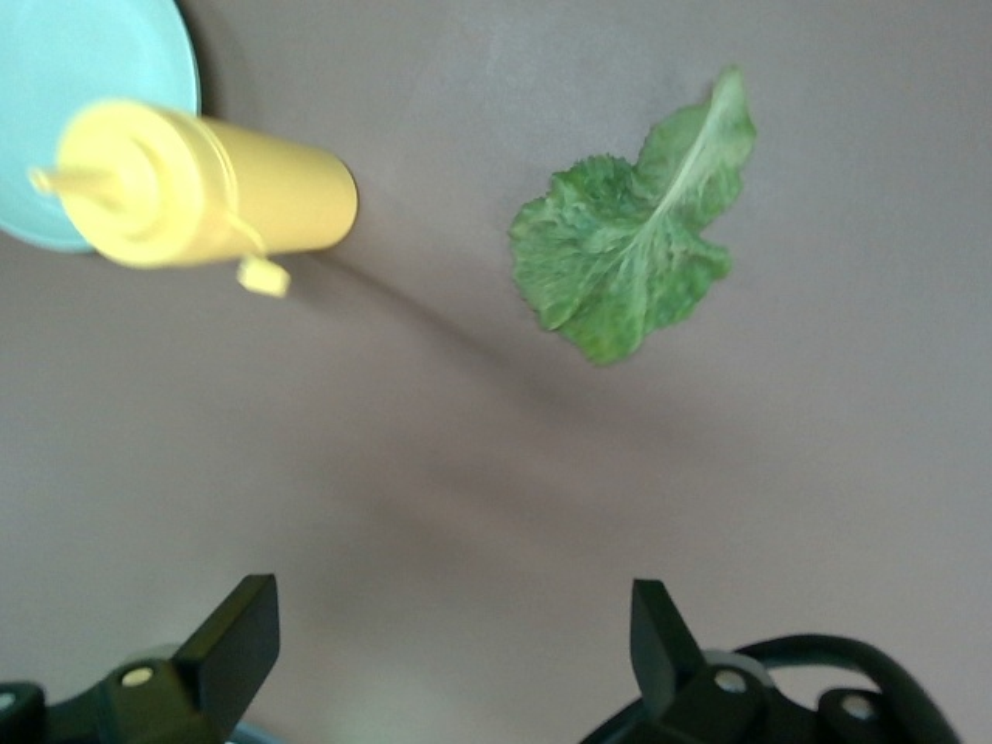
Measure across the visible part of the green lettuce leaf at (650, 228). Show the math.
True size ≈ 14.2 cm
Edge pixels: (529, 303), (738, 175)
Size in pixels = sqrt((738 - 529)^2 + (303 - 175)^2) = 245 px
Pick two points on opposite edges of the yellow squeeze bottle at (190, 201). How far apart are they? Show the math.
True size ≈ 6.2 cm
Edge pixels: (176, 265), (210, 119)
Size in pixels = sqrt((210 - 176)^2 + (265 - 119)^2) = 150 px
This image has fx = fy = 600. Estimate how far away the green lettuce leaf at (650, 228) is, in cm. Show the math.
Distance = focal length * true size / size in pixels = 600 * 14.2 / 245 = 34.8 cm
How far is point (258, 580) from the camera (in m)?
0.143
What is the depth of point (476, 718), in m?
0.472
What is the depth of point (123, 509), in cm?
46.9
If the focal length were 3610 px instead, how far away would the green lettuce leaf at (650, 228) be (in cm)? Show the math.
Distance = focal length * true size / size in pixels = 3610 * 14.2 / 245 = 209.2 cm
